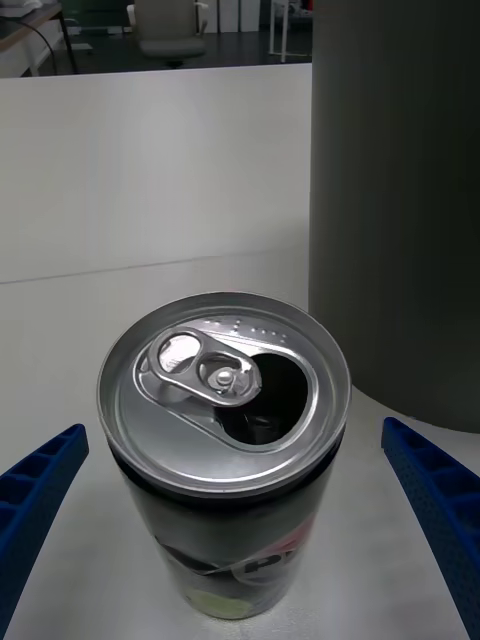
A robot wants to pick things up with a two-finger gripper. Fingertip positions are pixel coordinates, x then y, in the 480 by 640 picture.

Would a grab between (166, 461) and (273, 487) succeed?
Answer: No

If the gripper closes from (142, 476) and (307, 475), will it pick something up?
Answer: No

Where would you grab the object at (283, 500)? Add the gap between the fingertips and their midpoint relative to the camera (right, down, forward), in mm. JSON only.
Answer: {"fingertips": [[80, 457], [368, 432]], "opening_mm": 77, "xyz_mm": [-3, 33, 105]}

